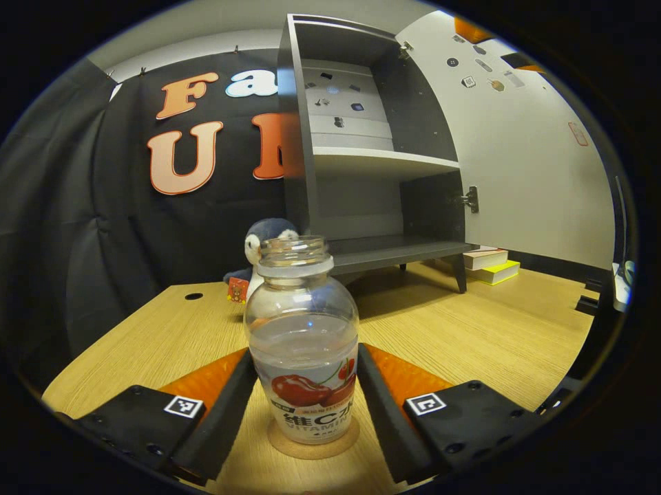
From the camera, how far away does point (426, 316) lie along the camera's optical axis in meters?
0.392

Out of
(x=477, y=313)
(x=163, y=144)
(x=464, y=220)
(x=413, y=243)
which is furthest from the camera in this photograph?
(x=163, y=144)

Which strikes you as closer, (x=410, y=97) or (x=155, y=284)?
(x=410, y=97)

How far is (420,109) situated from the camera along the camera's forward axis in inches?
18.88

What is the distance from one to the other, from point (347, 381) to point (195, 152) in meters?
0.865

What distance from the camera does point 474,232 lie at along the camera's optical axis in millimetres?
401

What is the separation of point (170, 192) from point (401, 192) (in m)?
0.797

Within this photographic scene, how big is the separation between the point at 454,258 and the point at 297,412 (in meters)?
0.471

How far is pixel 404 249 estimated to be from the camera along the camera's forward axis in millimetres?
428

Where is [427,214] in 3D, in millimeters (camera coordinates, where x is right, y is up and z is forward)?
(267, 100, 556)

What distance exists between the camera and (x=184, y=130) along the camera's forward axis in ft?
1.931

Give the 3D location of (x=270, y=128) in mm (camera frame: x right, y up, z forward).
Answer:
(-200, 494, 667)

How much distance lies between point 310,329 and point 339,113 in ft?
2.458

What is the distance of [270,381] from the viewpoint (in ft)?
0.330

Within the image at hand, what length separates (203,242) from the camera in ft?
2.255

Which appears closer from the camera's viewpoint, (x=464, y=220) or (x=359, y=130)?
(x=464, y=220)

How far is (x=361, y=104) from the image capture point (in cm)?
62.2

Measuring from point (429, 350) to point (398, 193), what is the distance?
52.5cm

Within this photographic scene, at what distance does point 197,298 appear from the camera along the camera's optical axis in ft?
1.796

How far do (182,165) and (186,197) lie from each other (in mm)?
146

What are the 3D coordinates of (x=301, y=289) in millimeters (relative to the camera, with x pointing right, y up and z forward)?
(-14, -24, 108)

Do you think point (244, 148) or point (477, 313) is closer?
point (477, 313)

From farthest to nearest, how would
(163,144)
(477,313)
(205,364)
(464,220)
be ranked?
(163,144), (464,220), (477,313), (205,364)
